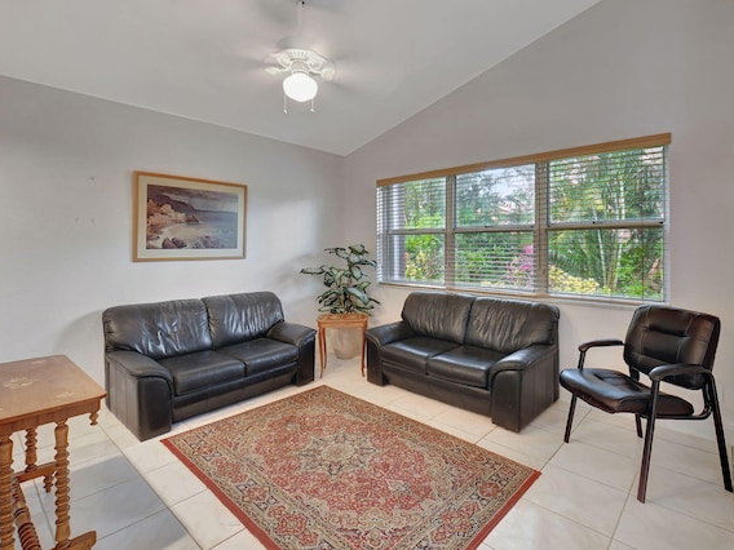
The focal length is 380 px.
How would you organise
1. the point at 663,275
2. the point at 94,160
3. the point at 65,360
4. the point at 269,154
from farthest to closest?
the point at 269,154
the point at 94,160
the point at 663,275
the point at 65,360

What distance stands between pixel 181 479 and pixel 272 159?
3.32 metres

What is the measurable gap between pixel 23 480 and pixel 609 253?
13.2ft

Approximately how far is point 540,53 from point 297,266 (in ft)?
11.0

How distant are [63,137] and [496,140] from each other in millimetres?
3704

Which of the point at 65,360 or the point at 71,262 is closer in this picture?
the point at 65,360

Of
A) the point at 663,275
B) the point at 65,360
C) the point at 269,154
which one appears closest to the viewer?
the point at 65,360

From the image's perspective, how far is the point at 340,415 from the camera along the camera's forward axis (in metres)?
3.09

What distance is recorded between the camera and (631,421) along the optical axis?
284cm

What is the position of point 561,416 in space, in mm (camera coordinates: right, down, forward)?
(1555, 1128, 2966)

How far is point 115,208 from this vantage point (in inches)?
134

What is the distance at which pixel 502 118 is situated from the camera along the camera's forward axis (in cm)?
358

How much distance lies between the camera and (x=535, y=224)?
344 centimetres

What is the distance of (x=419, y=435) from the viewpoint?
2711mm

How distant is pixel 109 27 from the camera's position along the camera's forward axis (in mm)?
2604

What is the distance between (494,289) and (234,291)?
2746 millimetres

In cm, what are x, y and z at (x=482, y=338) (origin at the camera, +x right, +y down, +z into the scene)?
(108, 59, 348)

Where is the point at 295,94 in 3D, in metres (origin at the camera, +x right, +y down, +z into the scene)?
(-0.49, -1.26, 2.68)

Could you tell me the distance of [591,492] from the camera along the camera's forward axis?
2.03 metres

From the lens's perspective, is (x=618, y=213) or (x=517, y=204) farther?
(x=517, y=204)

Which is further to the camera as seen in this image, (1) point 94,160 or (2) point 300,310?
(2) point 300,310

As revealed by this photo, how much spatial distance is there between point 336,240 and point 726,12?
4.12 meters

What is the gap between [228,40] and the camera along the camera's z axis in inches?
111
